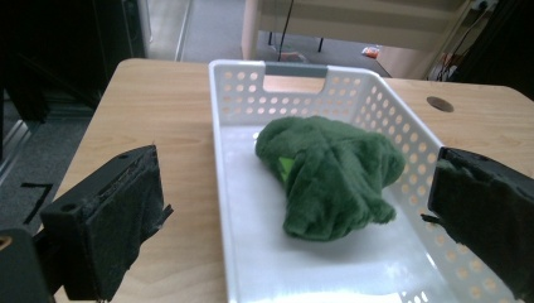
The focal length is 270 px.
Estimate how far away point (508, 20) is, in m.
1.22
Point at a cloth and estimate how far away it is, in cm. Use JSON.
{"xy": [328, 176], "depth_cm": 22.8}
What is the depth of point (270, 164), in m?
0.29
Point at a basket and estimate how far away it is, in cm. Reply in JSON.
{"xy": [221, 190], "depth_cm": 17.9}
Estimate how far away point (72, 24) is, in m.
1.05
